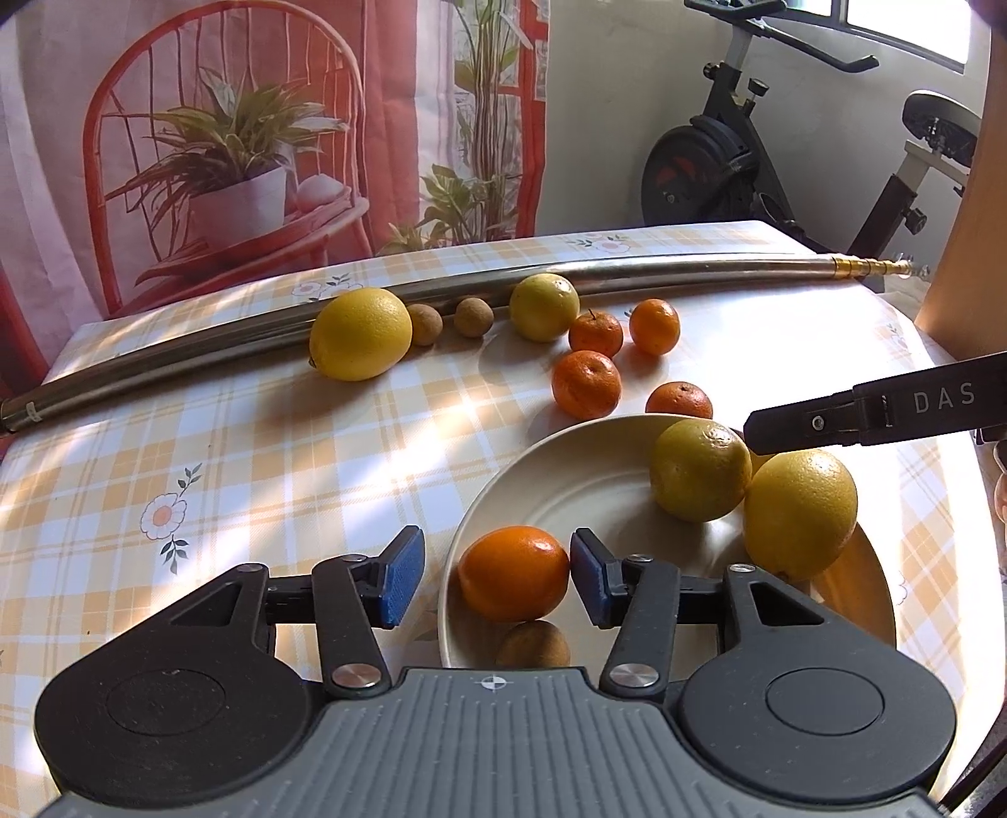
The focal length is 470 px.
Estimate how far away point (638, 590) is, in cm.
8.8
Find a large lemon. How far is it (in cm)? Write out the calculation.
Location: (543, 302)
Opposite edges: (509, 307), (579, 307)
Apparent size = 579 - 509 = 70 px
Real size: about 4.6 cm
Distance = focal length * real size / apparent size = 470 * 4.6 / 70 = 30.9 cm
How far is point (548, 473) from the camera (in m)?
0.21
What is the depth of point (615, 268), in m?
0.35
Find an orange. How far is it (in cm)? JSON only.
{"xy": [515, 572], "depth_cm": 13.9}
